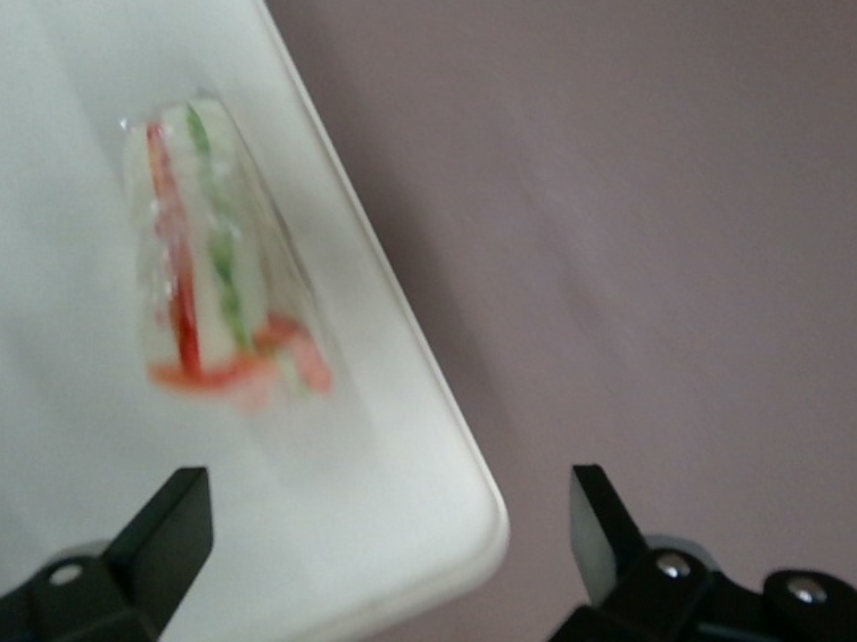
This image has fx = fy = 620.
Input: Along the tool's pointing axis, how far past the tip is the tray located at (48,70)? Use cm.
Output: Roughly 14.7 cm ahead of the tips.
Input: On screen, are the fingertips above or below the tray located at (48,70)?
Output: In the photo, the fingertips are below the tray located at (48,70).
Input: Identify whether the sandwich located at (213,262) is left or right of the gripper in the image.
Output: I'd say left.
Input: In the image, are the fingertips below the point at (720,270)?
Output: Yes.
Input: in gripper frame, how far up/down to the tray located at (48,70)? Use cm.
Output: For the arm to point straight at the tray located at (48,70), its up/down shift in the gripper's frame is 12.5 cm up.
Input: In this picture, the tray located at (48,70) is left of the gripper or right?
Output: It's left for the tray located at (48,70).
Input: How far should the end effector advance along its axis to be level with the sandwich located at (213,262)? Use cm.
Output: 6.8 cm along the approach axis.
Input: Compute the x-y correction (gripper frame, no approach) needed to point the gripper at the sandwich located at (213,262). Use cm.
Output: Shift 6.9 cm to the left and 4.5 cm up.
